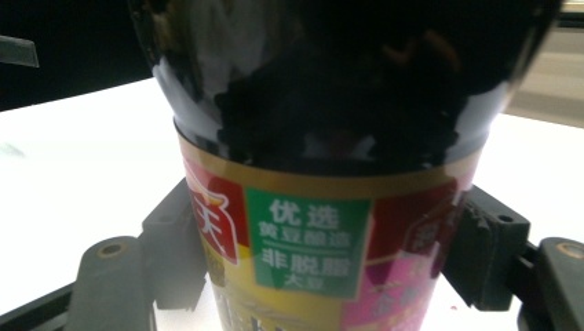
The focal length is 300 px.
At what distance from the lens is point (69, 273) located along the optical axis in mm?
190

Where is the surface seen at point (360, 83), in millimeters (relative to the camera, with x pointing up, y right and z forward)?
(11, 9, 38)

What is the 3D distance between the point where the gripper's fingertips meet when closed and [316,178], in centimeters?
6.9

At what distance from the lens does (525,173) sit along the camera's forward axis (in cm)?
27.6

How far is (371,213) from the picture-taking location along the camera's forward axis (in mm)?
47

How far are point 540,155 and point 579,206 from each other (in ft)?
0.275

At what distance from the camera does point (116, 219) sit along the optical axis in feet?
0.759

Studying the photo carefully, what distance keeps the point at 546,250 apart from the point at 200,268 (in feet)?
0.252

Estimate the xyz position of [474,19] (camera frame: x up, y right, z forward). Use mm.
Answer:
(18, 22, 36)

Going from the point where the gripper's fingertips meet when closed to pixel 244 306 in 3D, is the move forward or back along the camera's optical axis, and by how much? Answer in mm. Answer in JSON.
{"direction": "back", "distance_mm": 48}

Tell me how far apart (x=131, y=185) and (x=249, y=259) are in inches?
10.05

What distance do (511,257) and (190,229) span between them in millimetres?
74

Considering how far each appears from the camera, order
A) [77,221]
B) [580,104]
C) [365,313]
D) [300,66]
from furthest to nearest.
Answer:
[580,104] > [77,221] > [365,313] > [300,66]

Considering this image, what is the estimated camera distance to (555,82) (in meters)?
1.176

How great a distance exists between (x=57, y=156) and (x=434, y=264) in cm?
37.9

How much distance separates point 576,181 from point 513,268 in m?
0.282

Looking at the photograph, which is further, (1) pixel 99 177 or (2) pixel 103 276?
(1) pixel 99 177

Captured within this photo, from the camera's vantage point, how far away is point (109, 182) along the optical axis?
27.5cm

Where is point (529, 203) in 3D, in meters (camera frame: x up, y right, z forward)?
(-0.030, 0.193, 0.240)

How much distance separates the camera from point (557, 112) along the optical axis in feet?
3.992

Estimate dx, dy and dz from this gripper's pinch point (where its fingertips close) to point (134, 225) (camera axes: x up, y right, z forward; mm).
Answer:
(-37, -128, 113)

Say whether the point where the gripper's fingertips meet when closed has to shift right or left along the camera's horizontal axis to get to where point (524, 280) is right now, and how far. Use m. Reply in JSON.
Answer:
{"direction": "right", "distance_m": 0.043}

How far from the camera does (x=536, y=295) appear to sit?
6.3cm

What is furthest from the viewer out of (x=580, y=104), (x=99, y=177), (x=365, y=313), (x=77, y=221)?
(x=580, y=104)

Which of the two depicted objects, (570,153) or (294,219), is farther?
(570,153)

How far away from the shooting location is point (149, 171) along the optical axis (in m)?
0.289

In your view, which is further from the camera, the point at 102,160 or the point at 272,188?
the point at 102,160
